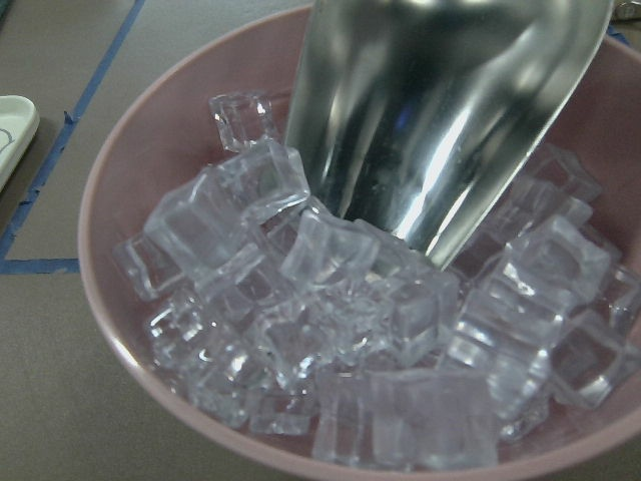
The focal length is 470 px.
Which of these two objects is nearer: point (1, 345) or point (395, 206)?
point (395, 206)

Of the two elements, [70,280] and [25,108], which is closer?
[70,280]

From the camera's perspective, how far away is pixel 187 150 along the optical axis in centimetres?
20.4

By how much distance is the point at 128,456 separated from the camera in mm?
197

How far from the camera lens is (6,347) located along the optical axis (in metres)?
0.235

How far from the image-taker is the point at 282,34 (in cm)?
21.5

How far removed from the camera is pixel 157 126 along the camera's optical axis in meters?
0.190

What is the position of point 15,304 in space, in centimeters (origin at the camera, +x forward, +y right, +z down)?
(25.0, -16.5, 3.3)

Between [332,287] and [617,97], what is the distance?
0.139 m

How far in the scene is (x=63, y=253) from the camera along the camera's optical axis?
0.880 feet

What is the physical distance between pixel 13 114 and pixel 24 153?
0.044 metres

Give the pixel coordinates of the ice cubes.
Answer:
(350, 331)

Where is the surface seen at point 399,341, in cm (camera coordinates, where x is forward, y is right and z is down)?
(12.6, 2.1, 2.7)

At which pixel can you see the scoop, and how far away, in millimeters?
(430, 111), 140 millimeters

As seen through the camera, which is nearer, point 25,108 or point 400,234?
point 400,234

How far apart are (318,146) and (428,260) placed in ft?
0.169

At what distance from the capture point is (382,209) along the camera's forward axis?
15.0 centimetres

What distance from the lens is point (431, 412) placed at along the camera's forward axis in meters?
0.111

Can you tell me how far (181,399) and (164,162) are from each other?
0.371ft
